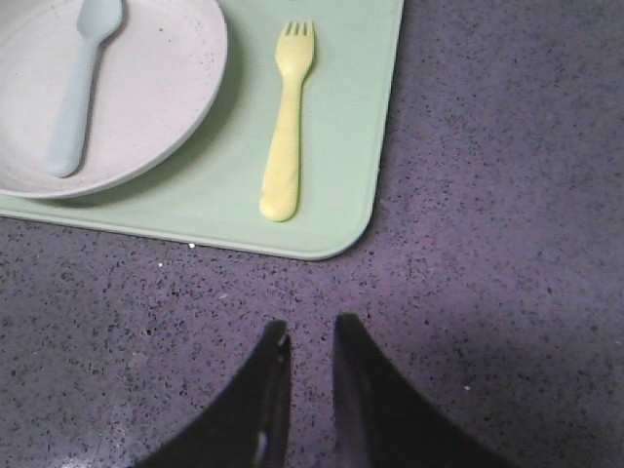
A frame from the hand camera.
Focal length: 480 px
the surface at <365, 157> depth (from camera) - 0.30 meters
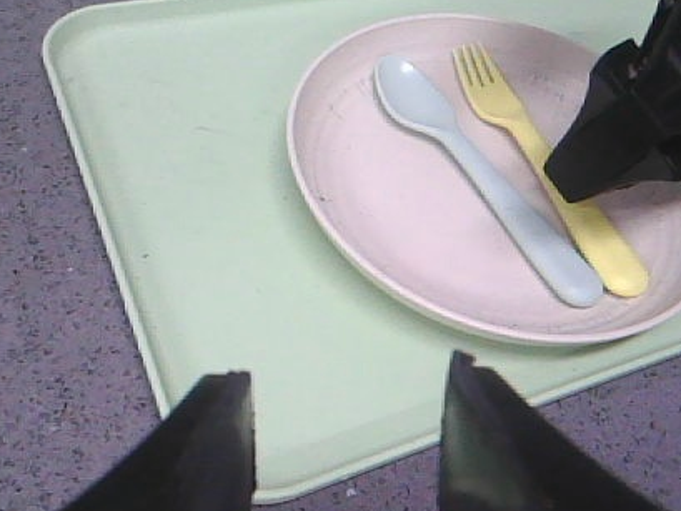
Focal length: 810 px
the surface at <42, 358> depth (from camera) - 0.30 meters
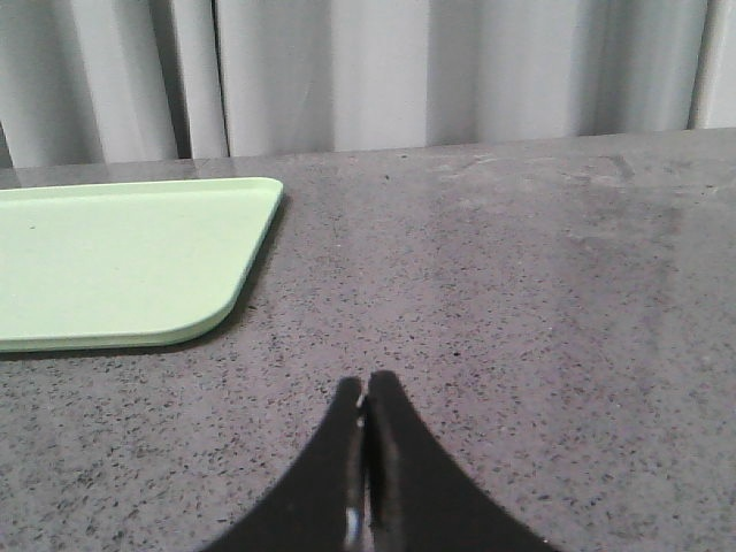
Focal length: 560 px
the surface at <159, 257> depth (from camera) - 0.40 meters
